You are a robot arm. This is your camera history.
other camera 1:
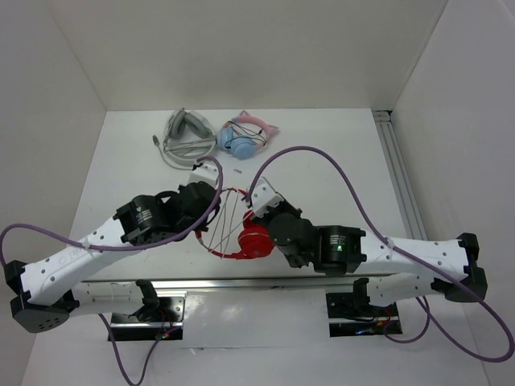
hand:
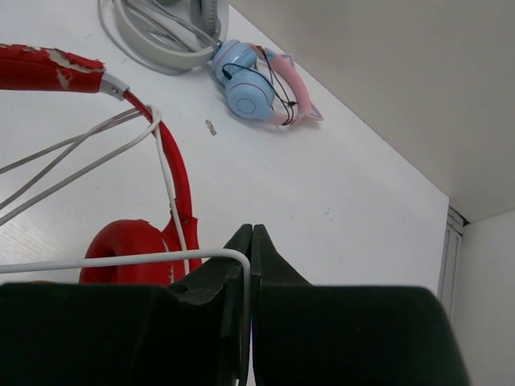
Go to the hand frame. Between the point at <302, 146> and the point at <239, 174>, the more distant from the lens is the point at <302, 146>.
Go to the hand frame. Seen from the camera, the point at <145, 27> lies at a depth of 55.4 cm.
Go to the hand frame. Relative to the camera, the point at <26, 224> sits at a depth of 36.2 cm.
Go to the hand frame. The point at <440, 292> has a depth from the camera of 66.2 cm.
